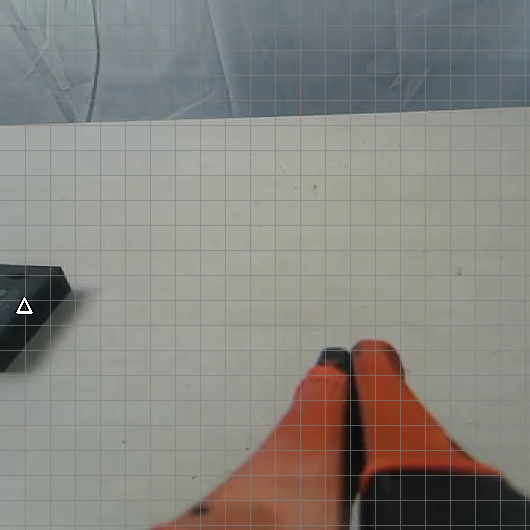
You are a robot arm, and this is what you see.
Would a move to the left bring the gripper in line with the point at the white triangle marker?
yes
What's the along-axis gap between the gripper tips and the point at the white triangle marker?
about 23.8 centimetres
